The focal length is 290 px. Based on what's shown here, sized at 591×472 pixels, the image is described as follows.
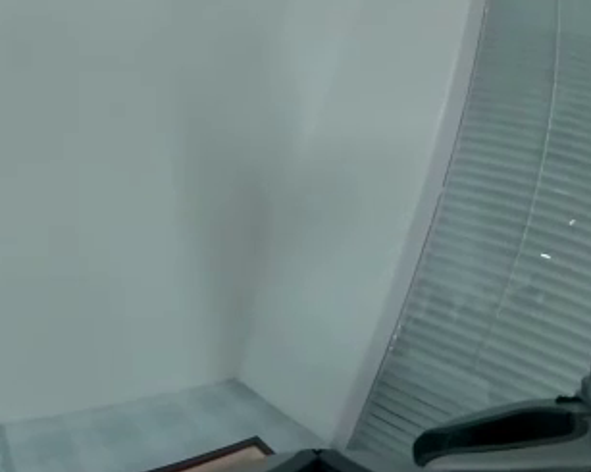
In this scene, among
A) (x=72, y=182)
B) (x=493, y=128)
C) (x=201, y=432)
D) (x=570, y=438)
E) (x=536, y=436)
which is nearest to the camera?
(x=570, y=438)

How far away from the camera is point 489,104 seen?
1.574ft

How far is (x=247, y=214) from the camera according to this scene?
586 mm

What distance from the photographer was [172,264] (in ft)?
1.571

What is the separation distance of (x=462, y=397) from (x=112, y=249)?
0.604m

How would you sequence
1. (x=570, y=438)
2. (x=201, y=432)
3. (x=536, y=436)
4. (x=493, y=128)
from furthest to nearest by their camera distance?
(x=493, y=128)
(x=201, y=432)
(x=536, y=436)
(x=570, y=438)

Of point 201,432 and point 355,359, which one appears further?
point 355,359

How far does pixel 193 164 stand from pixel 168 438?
0.442 metres

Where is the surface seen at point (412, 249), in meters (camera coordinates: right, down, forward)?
(0.203, 0.018, 0.485)

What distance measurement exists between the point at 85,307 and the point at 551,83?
0.863 m

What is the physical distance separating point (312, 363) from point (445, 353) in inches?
10.20

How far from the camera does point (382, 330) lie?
1.575 ft

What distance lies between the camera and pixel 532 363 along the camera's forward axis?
0.341 m

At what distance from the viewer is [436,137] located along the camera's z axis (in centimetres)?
50.7

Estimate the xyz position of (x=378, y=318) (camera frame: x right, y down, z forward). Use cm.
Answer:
(14.8, 14.4, 48.8)

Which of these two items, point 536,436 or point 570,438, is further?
point 536,436

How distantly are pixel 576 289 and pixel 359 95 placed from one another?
1.810ft

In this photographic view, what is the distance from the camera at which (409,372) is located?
44.9cm

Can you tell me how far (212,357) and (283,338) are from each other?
161mm

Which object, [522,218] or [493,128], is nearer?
[522,218]

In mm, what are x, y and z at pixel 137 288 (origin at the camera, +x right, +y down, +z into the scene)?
(-253, 72, 435)

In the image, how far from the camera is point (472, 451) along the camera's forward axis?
8.9 centimetres

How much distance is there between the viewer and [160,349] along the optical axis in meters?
0.476
